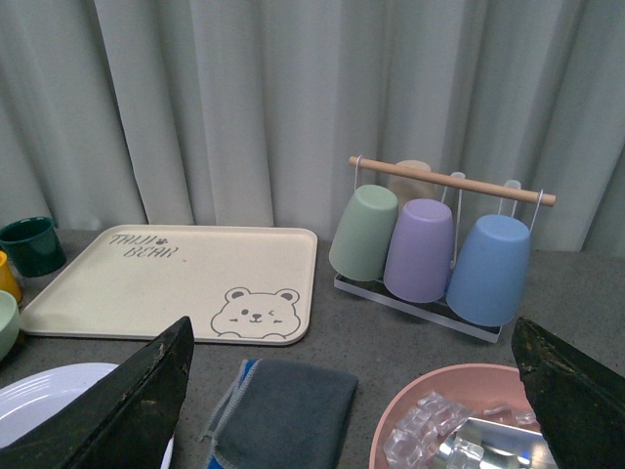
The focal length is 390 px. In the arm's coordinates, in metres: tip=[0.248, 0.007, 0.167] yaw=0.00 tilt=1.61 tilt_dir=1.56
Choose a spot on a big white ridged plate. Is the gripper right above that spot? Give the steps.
Big white ridged plate: pixel (45, 397)
Going straight down, the gripper lands: below the picture
Gap right in the picture ≈ -0.299 m
Gap up in the picture ≈ 0.205 m
Picture right, in the arm's axes = (cos(yaw), sin(yaw)) = (cos(0.00), sin(0.00)) = (1.000, 0.000)
Picture up, in the arm's axes = (-sin(yaw), cos(yaw)) = (0.000, 1.000)
Move = gap right × picture right + gap up × picture up = -0.299 × (1.000, 0.000) + 0.205 × (0.000, 1.000) = (-0.299, 0.205) m
Goal = tip + move = (0.248, 0.007) + (-0.299, 0.205) = (-0.051, 0.212) m
Length of the move = √((-0.299)² + 0.205²) = 0.363 m
Lined up (within 0.02 m)? 0.363 ≥ 0.02, so no
